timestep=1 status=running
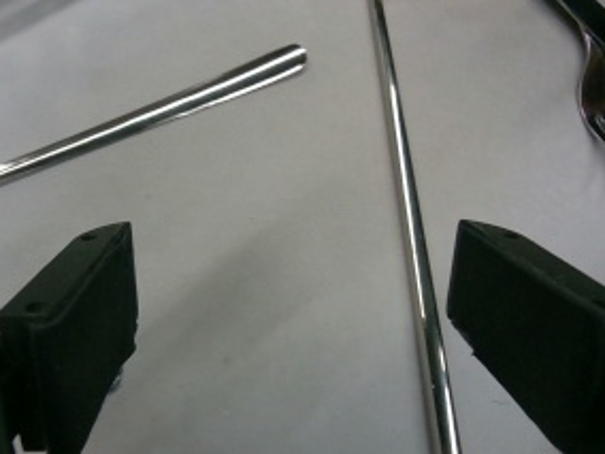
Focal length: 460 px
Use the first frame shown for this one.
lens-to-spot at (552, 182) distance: 7.1 inches.
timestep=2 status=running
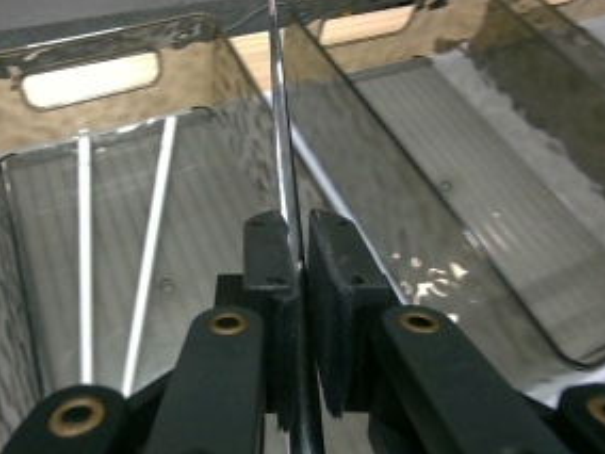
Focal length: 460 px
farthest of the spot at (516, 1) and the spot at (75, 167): The spot at (516, 1).
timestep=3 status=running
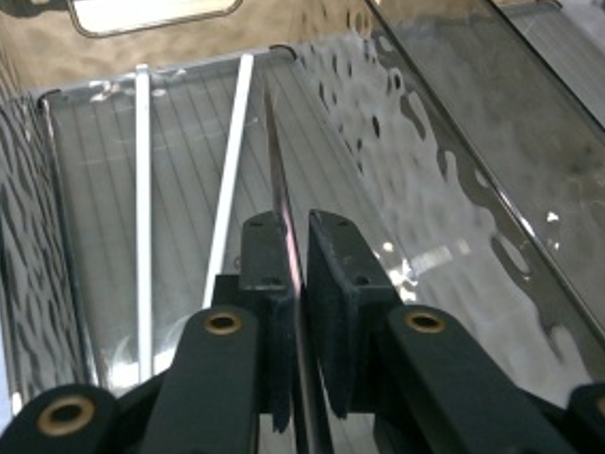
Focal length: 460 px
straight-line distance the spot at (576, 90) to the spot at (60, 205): 12.1 inches.
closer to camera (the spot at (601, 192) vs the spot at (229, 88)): The spot at (601, 192).
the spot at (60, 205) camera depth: 8.1 inches.
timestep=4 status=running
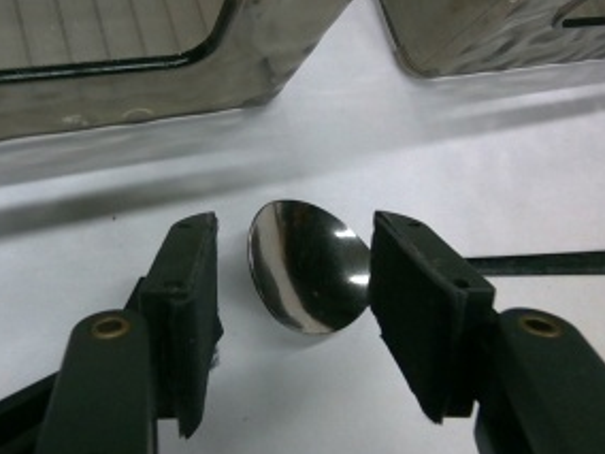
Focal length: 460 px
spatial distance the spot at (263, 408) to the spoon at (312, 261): 1.6 inches.
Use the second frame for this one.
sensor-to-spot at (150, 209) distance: 11.0 inches.
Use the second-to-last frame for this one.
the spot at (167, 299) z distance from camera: 7.7 inches.
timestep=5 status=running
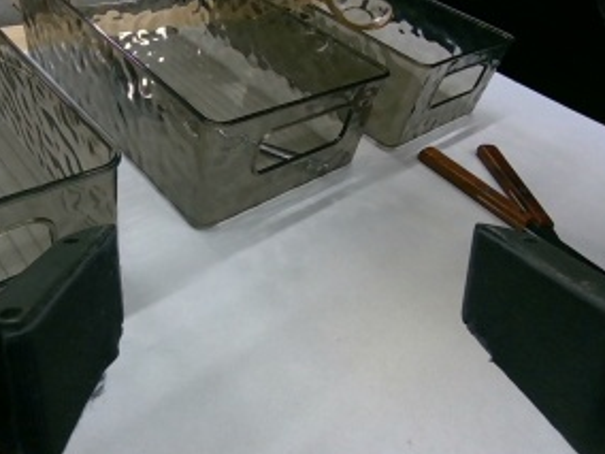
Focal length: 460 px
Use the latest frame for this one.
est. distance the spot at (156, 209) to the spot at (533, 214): 10.6 inches.
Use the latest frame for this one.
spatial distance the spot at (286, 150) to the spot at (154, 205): 4.3 inches.
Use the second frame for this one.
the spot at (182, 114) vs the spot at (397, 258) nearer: The spot at (397, 258).
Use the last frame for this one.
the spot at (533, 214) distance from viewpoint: 14.0 inches.
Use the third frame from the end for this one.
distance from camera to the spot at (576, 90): 11.8 inches.
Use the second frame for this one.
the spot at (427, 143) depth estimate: 13.9 inches.
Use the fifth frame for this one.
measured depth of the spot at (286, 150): 13.4 inches.
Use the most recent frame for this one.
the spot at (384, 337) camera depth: 10.0 inches.
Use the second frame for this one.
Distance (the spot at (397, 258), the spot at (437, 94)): 7.1 inches.
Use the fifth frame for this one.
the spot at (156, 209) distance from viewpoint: 11.0 inches.
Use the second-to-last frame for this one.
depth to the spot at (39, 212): 4.3 inches.
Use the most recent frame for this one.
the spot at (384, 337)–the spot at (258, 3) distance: 11.1 inches.
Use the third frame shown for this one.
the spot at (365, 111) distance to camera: 8.6 inches.
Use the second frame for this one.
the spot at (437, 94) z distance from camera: 15.2 inches.
